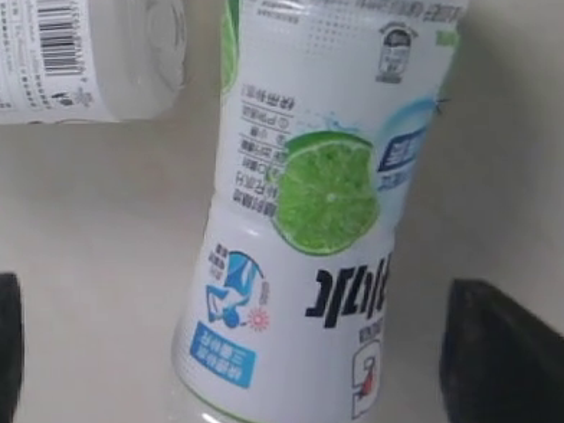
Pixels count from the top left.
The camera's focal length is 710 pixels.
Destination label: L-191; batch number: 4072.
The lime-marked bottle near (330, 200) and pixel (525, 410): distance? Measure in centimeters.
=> ~10.5 centimeters
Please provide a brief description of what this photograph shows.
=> The photograph shows a bottle with a white label bearing a picture of a cut lime on a pale surface, with part of another white-labelled container at the upper left and dark, blurred shapes at the left and right edges.
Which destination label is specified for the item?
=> L-191
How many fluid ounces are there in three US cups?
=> There are 24 US fluid ounces in three US cups.
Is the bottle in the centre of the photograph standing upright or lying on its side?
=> Lying on its side
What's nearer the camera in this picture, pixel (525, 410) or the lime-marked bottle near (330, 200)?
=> pixel (525, 410)
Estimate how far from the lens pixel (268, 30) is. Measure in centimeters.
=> ~18.5 centimeters
